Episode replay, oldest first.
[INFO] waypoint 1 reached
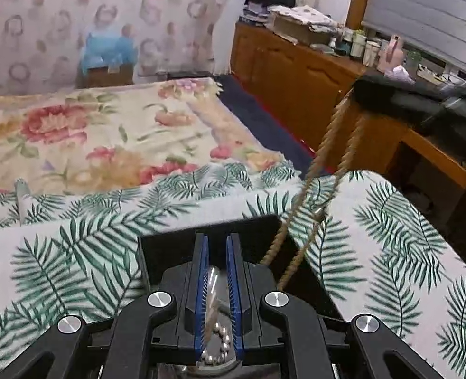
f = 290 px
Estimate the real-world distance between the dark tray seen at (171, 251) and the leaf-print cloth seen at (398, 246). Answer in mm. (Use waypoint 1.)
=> Around 296 mm, point to point.
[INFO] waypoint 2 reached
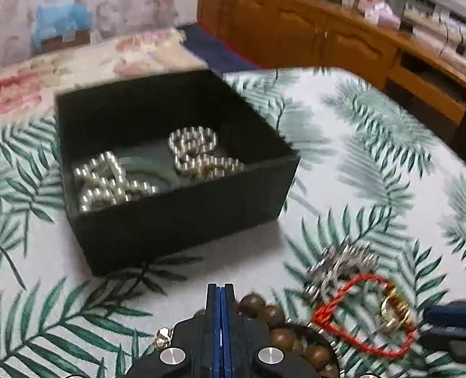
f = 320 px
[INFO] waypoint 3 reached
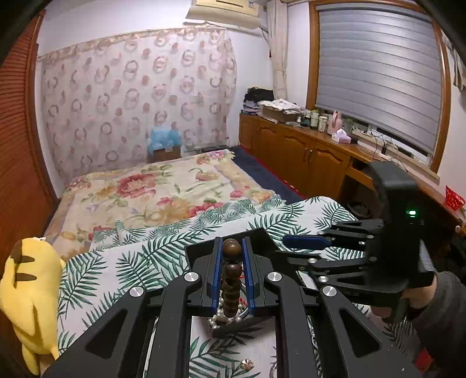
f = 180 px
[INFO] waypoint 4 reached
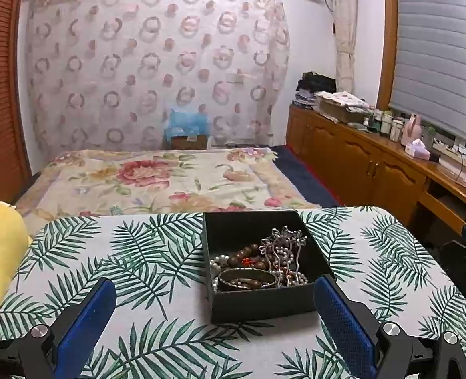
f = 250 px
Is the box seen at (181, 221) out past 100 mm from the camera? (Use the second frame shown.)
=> Yes.
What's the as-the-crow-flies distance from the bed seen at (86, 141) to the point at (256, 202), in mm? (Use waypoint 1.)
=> roughly 741 mm
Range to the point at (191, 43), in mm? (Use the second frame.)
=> Depth: 1241 mm.
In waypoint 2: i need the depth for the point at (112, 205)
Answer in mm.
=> Somewhere near 133 mm.
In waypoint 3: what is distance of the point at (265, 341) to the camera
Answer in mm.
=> Its depth is about 178 mm.
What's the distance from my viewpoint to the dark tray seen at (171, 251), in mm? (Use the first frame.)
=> Estimated at 242 mm.
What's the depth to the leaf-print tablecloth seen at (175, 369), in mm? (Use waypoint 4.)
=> 176 mm, roughly.
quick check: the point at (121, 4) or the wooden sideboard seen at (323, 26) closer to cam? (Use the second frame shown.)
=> The nearer one is the wooden sideboard seen at (323, 26).
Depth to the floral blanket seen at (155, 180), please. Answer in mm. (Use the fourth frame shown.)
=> Roughly 1104 mm.
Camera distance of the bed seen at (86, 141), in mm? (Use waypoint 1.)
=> It's about 868 mm away.
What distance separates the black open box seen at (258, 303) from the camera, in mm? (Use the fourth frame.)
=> Approximately 216 mm.
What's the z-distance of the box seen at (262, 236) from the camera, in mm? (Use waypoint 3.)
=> Maybe 279 mm.
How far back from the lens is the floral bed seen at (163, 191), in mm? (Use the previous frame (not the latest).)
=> Maybe 969 mm.
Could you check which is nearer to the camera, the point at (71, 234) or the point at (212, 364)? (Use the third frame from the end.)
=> Pretty sure it's the point at (212, 364).
